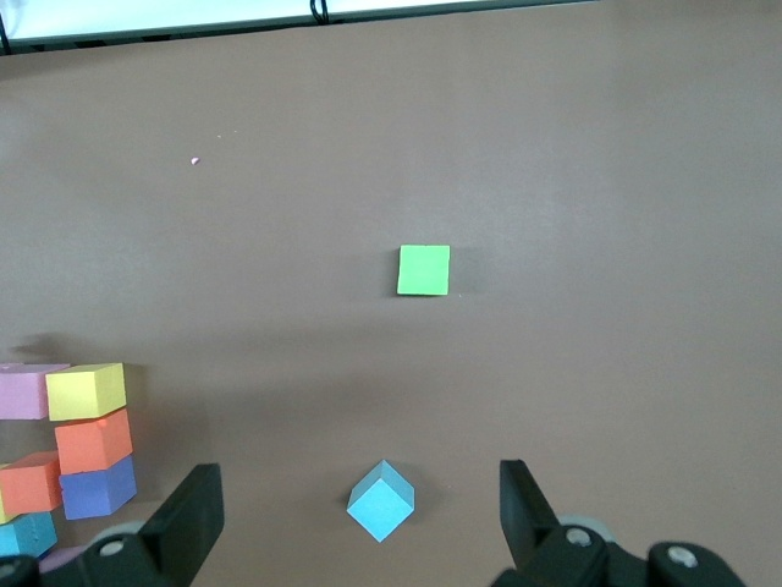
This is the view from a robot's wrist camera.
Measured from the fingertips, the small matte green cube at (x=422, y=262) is 0.413 meters away.
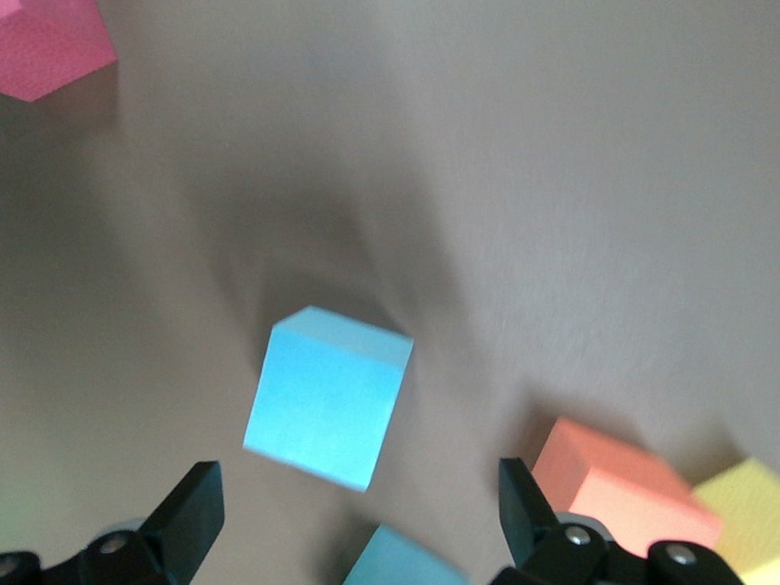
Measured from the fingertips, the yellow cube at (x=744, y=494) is 0.200 meters away.
